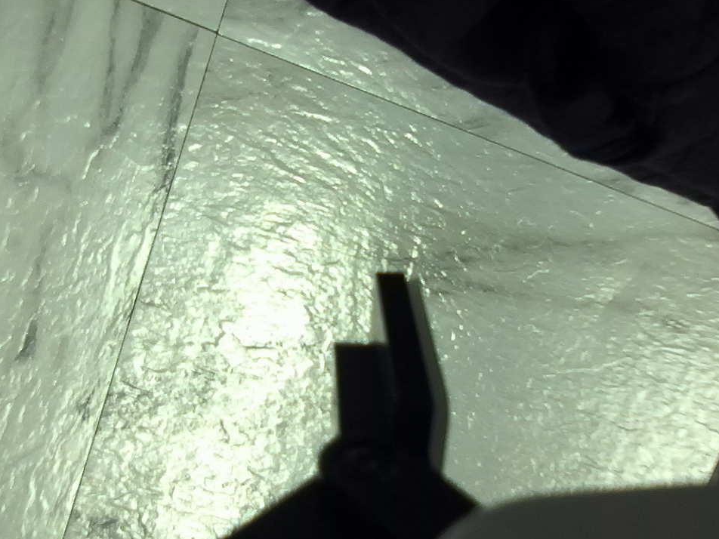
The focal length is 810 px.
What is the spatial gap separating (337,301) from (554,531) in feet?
0.73

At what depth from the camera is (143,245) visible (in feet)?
0.84

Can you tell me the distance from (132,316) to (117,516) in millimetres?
76

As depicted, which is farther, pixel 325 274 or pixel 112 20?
pixel 325 274

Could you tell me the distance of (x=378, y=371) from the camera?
0.417 feet

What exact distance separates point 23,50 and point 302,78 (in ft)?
0.28

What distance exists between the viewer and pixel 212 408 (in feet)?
0.94

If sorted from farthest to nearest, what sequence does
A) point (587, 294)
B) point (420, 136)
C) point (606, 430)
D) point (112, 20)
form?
point (606, 430)
point (587, 294)
point (420, 136)
point (112, 20)

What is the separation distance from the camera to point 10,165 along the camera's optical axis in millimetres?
232

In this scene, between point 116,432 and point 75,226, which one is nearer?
point 75,226

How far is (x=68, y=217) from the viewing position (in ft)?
0.80

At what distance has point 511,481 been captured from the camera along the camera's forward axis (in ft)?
1.19

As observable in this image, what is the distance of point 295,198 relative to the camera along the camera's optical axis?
0.28 metres

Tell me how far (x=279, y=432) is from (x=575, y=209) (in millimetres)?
147

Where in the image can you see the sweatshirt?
(631, 22)

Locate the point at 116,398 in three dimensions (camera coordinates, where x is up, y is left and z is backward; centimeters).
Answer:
(-4.4, 8.2, -26.8)

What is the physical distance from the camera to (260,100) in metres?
0.26

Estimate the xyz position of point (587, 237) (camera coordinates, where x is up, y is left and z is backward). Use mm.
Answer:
(13, -92, -339)
